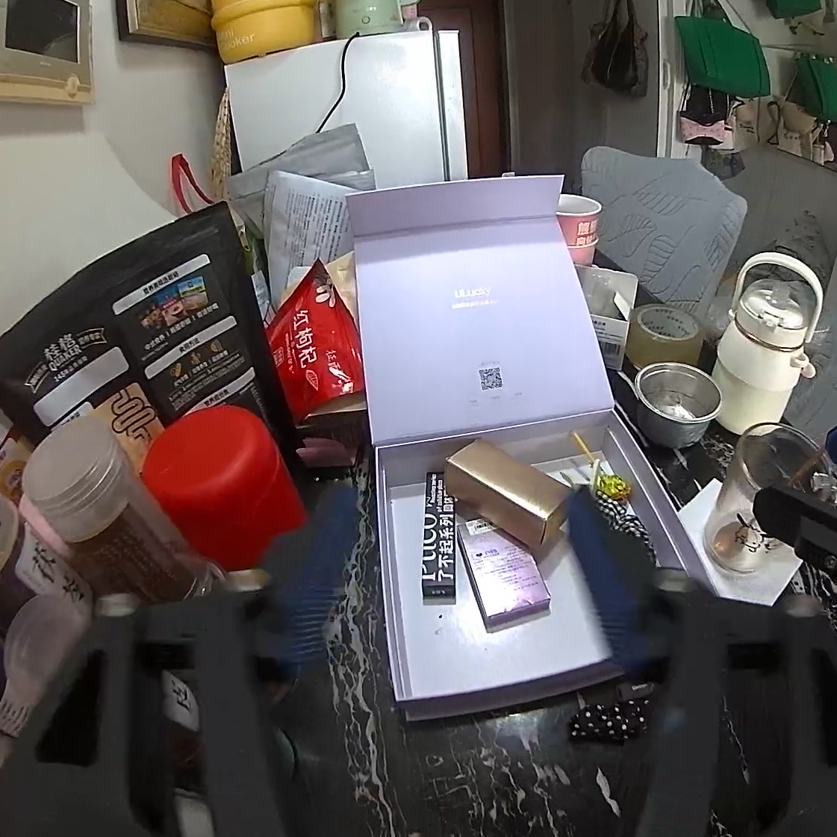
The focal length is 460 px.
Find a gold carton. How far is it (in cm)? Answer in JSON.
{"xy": [514, 494], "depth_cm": 33.4}
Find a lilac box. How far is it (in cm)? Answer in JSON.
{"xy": [476, 329], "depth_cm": 42.1}
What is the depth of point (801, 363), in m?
0.349
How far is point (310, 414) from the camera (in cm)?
40.9
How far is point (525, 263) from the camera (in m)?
0.449
